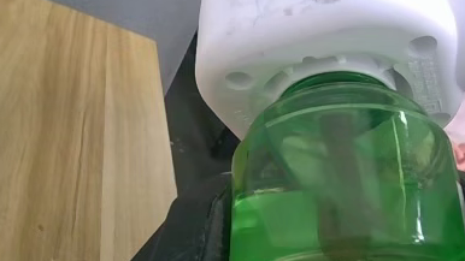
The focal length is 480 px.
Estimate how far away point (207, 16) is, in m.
0.091
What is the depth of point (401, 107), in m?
0.075
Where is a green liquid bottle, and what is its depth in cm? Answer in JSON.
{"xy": [348, 217], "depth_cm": 6.9}
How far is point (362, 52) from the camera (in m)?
0.083
